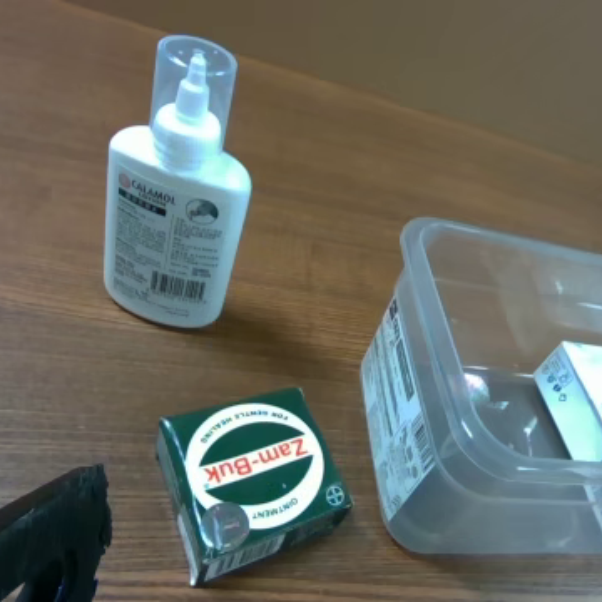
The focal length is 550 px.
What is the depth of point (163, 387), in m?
0.26
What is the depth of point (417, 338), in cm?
22.0
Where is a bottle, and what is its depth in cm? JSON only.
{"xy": [178, 198], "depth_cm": 22.9}
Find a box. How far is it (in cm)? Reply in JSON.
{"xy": [260, 495], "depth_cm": 21.0}
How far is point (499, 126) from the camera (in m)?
0.63
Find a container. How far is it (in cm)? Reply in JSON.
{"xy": [500, 293], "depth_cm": 29.7}
